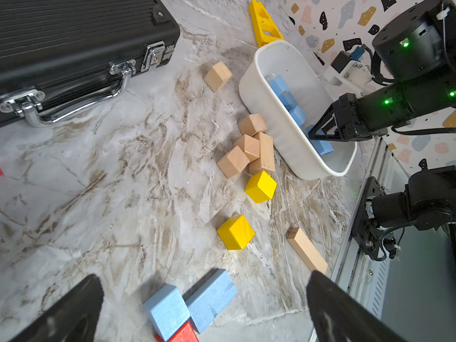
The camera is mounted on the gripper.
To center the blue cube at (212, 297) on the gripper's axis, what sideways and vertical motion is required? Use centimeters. right: 0.9 cm / down: 13.6 cm
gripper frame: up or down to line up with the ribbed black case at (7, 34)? up
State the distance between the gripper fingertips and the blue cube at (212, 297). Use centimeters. 15.7 cm
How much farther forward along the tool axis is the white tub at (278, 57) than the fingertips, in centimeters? 39.8 cm
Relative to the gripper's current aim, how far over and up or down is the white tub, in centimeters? right: 14.8 cm / up: 8.3 cm
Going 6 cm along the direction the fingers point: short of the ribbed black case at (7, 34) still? yep
